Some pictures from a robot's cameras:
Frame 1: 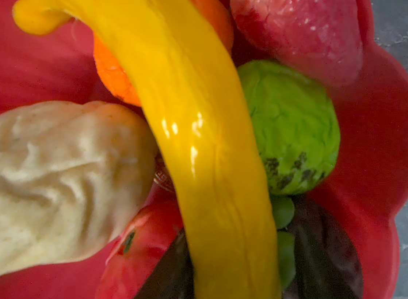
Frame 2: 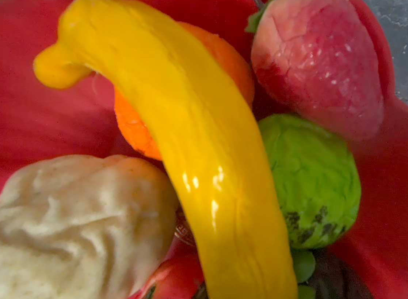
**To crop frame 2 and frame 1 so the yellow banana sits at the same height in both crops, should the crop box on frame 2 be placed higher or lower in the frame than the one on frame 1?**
lower

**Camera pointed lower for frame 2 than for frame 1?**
no

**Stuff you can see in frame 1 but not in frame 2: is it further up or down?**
down

